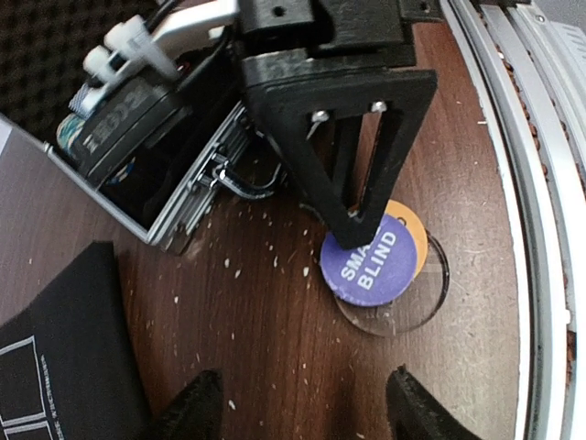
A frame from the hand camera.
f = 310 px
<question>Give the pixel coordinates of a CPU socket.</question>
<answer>I can't answer that: there isn't a CPU socket in the photo.</answer>
<question>depth from camera for the spot at pixel 328,56
Report lengths in millimeters.</question>
<answer>roughly 83 mm</answer>
<question>Measure the straight-line distance from the spot at pixel 551,356 to the orange disc near 414,231. Report lengths in millimeters.</question>
<answer>roughly 106 mm</answer>
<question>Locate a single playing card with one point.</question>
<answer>This image doesn't seem to have a single playing card in it.</answer>
